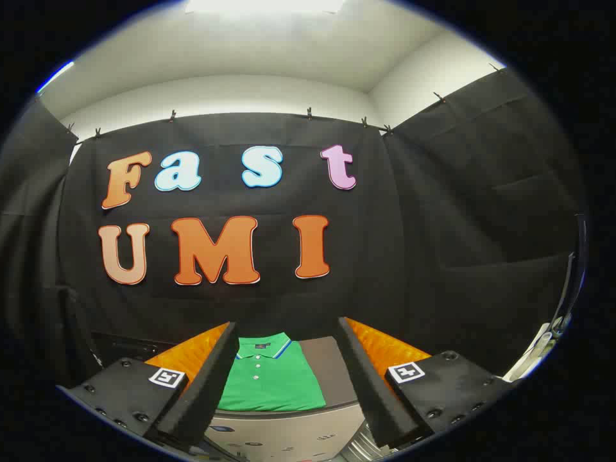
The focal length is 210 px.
Compute the depth of the black cloth booth wall seen at (448,244) in camera coordinates. [m] Just the number.
0.904
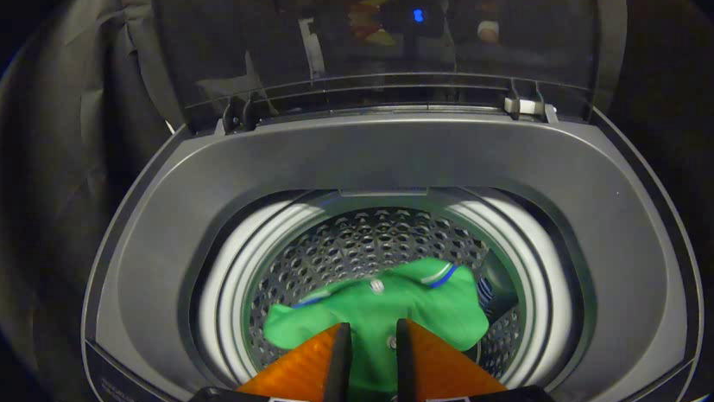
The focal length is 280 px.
Compute the depth of the point at (237,226) in camera coordinates. [m] Just the number.
0.250
